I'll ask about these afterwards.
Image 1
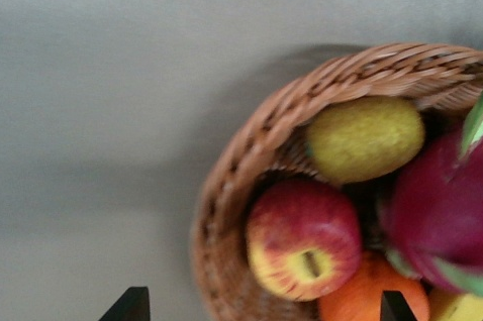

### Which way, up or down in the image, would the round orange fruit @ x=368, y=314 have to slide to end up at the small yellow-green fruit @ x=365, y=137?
up

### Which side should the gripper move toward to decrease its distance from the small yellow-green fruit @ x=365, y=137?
right

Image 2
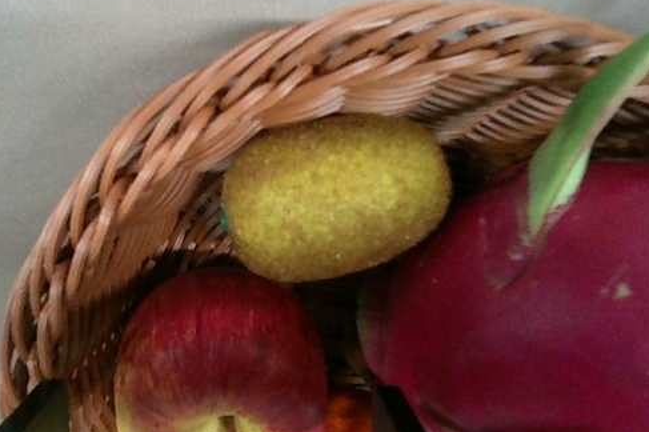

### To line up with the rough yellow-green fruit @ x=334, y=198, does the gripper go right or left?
right

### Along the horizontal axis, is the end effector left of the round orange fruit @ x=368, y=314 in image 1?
Yep

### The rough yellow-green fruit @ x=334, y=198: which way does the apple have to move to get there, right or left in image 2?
right

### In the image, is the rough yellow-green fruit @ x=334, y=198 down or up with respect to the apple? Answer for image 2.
up

